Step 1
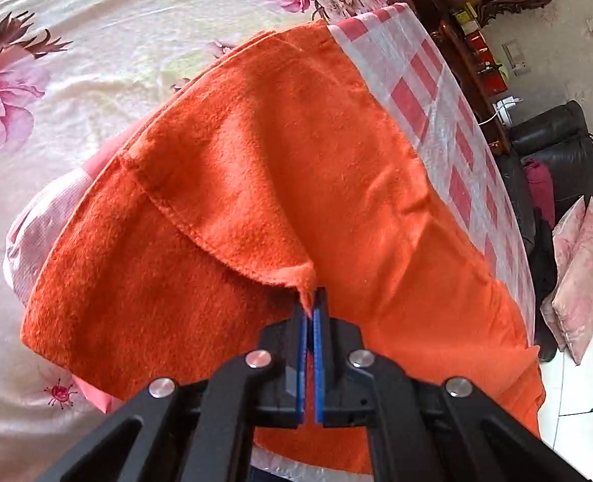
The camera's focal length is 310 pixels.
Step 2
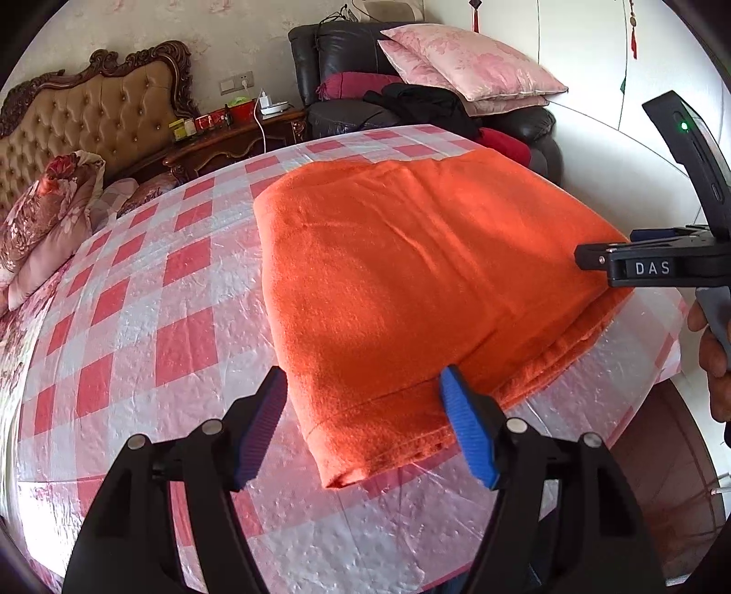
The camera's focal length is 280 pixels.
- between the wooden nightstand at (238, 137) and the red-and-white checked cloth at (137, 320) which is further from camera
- The wooden nightstand is the more distant one.
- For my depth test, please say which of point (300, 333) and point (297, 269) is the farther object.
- Looks like point (297, 269).
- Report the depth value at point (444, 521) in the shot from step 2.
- I'd estimate 10.5 cm.
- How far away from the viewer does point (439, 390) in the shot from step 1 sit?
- Depth: 6.7 cm.
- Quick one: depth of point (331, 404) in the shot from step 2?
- Point (331, 404) in the shot from step 2 sits about 12.3 cm away.
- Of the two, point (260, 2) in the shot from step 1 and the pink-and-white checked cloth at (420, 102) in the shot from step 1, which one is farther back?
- The farther one is point (260, 2) in the shot from step 1.
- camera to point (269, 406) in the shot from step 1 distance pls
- Maybe 6.8 cm.
